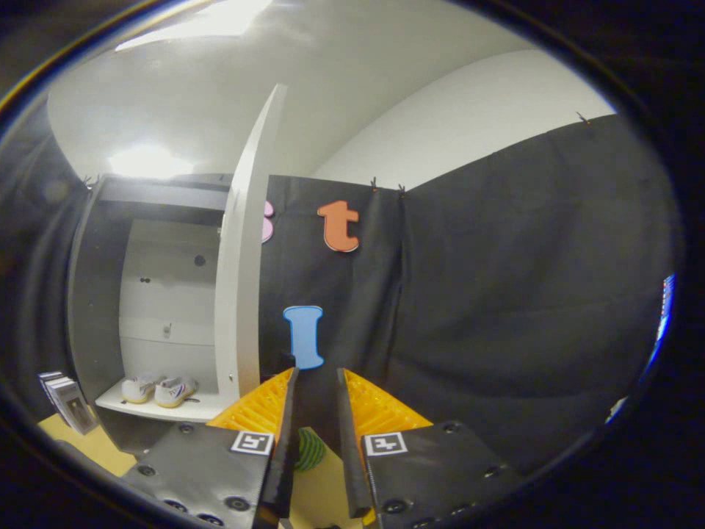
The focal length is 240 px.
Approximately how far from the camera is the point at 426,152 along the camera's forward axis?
109.8cm

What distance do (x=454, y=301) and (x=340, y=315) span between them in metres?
0.444

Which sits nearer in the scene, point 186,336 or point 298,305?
point 186,336

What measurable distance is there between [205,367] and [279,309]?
1.245 feet

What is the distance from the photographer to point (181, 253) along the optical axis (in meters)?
0.582

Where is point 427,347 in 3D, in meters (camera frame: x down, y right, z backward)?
(0.358, 0.294, -0.837)

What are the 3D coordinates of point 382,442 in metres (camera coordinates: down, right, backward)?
(0.070, 0.013, -0.061)

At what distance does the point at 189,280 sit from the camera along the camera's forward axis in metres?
0.589

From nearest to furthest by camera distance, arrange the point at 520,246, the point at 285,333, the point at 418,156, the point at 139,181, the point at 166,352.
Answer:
1. the point at 139,181
2. the point at 166,352
3. the point at 520,246
4. the point at 285,333
5. the point at 418,156

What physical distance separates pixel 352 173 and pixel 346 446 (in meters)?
1.848

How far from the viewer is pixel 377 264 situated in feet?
3.355

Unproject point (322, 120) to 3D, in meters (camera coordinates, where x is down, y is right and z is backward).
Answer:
(-1.293, -0.202, -1.559)

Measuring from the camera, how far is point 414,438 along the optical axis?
0.202 ft

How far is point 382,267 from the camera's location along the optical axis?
101.9 cm

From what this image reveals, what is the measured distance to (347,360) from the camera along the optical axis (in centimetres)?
88.6

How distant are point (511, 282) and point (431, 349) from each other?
403mm

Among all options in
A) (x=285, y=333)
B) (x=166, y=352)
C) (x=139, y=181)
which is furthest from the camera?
(x=285, y=333)

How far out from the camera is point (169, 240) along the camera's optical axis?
0.564 m

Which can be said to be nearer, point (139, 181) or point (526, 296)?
point (139, 181)

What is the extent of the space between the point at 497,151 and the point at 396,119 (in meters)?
0.901

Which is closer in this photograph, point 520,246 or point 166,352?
point 166,352

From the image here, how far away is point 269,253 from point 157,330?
540mm

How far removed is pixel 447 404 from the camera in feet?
2.223
